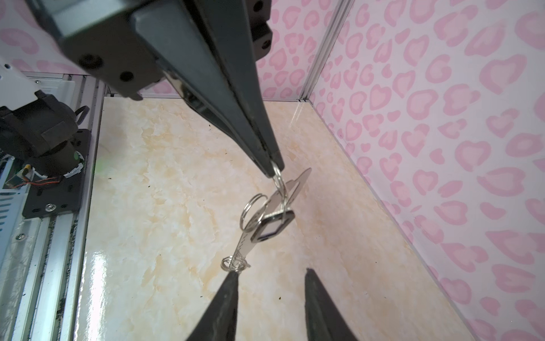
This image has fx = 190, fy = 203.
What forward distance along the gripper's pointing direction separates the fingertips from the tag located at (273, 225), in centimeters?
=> Roughly 2.1 centimeters.
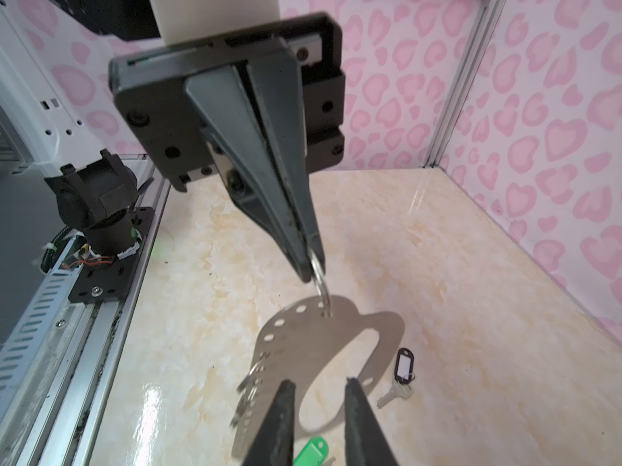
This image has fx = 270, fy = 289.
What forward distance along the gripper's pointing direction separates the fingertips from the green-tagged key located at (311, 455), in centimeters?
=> Roughly 9.5 centimeters.
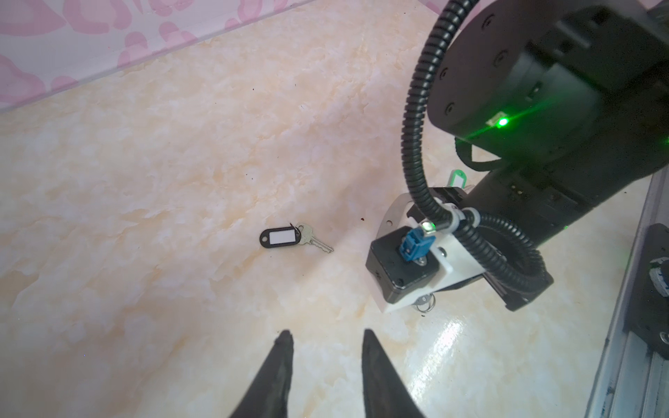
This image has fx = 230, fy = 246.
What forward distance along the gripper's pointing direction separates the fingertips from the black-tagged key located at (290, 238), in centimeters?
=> Roughly 17.4 centimeters.
